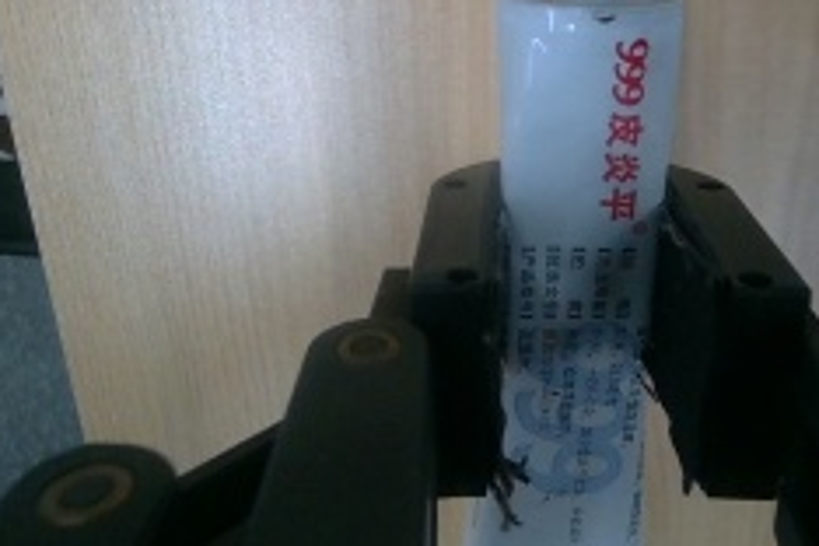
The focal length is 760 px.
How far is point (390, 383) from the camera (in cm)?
6.8
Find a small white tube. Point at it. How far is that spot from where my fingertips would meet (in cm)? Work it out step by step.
Where the fingertips would meet: pixel (559, 239), depth: about 11.2 cm
Small white tube: pixel (586, 12), depth: about 8.0 cm
Forward = object depth - fingertip depth = 8.0 - 11.2 = -3.2 cm
Right of the fingertips: about 0.0 cm
Down from the fingertips: about -2.6 cm
Straight-line distance = sqrt(forward^2 + right^2 + down^2) = sqrt((-3.2)^2 + 0.0^2 + (-2.6)^2) = 4.1 cm
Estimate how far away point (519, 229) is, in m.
0.091
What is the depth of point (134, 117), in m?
0.166
